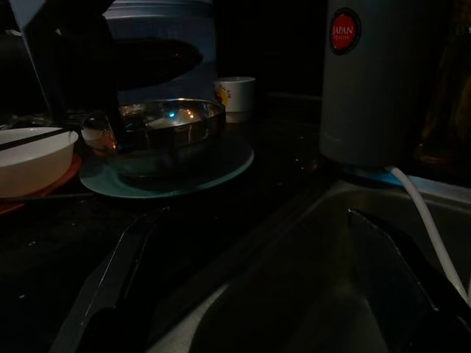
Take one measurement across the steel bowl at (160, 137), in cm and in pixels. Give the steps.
True span ≈ 14.7 cm
Endpoints: (86, 142), (220, 134)
Apparent span = √((220 - 86)² + (142 - 134)²) = 134 px
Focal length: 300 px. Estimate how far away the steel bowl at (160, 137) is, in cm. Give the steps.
Distance from the camera = focal length · true span / apparent span = 300 · 14.7 / 134 = 32.9 cm
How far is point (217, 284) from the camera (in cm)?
25.2
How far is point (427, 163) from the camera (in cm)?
38.4
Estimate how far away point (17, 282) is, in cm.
21.8
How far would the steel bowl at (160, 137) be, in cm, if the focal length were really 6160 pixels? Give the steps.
Distance from the camera = focal length · true span / apparent span = 6160 · 14.7 / 134 = 675.8 cm
